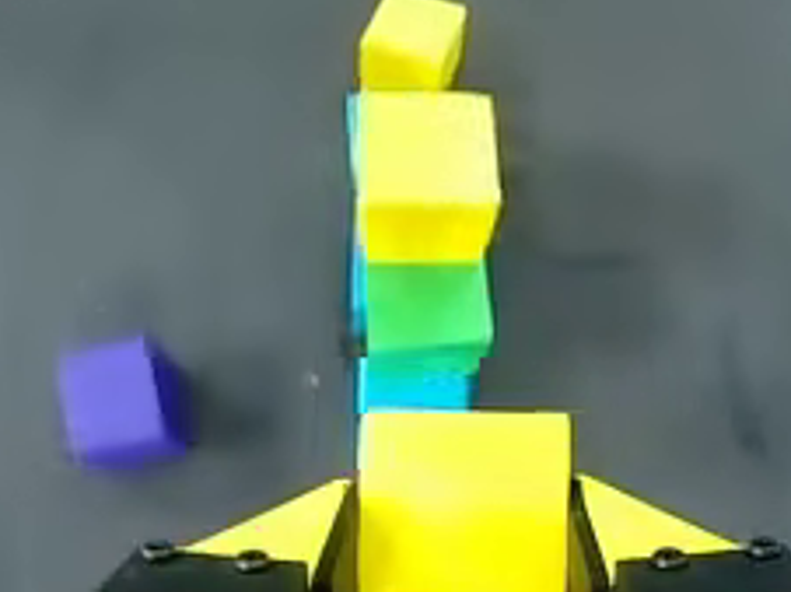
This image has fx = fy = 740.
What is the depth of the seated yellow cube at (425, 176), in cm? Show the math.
Real size ~ 3.0 cm
Edges: (358, 176), (498, 176)
Size in the image = 498 - 358 = 140 px
Depth = focal length * real size / size in the image = 740 * 3.0 / 140 = 15.9 cm
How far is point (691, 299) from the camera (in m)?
0.25
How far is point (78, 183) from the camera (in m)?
0.24
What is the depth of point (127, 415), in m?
0.18
